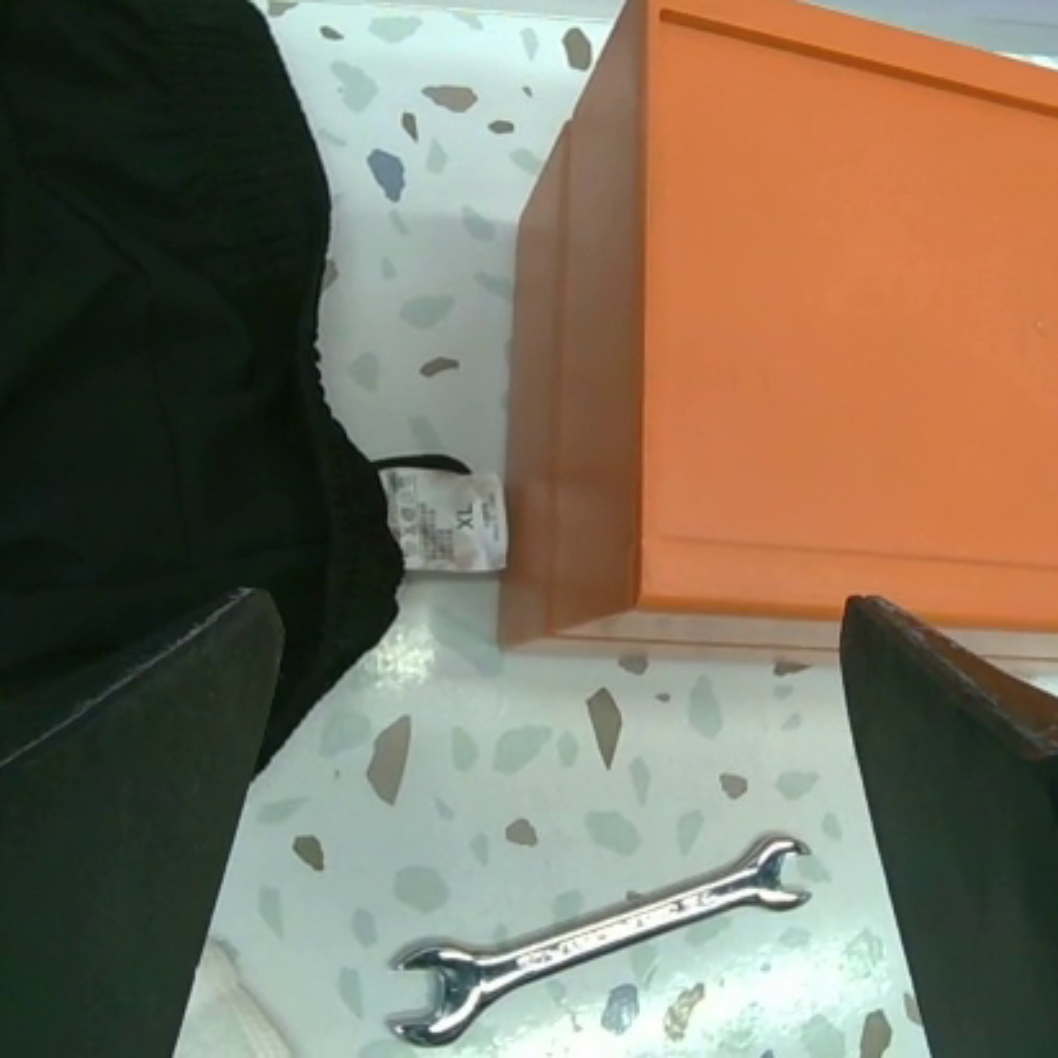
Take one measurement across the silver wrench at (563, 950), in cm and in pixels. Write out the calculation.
Physical size: about 12.2 cm
Edge pixels: (439, 992), (780, 878)
Size in the image = sqrt((780 - 439)^2 + (992 - 878)^2) = 360 px
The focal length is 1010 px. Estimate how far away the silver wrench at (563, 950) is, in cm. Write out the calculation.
Distance from the camera = focal length * physical size / size in the image = 1010 * 12.2 / 360 = 34.2 cm
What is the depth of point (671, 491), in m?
0.219
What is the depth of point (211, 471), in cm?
27.6
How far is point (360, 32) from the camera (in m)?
0.387
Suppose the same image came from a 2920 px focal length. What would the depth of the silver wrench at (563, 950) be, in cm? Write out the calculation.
Distance from the camera = focal length * physical size / size in the image = 2920 * 12.2 / 360 = 99.0 cm
